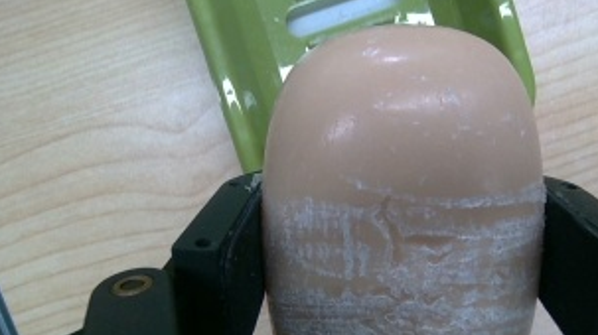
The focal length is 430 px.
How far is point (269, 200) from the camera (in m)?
0.08
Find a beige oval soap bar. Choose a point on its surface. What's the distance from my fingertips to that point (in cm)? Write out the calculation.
Where the fingertips would meet: at (392, 221), depth ≈ 11.2 cm
Beige oval soap bar: at (403, 192), depth ≈ 6.8 cm
Forward = object depth − fingertip depth = 6.8 − 11.2 = -4.4 cm
Right of the fingertips ≈ -0.2 cm
Down from the fingertips ≈ -0.7 cm
Distance = √(forward² + right² + down²) = √((-4.4)² + (-0.2)² + (-0.7)²) = 4.5 cm
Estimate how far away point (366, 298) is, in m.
0.07
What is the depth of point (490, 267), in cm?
7.5
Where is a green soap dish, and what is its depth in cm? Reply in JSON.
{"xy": [271, 6], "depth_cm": 15.6}
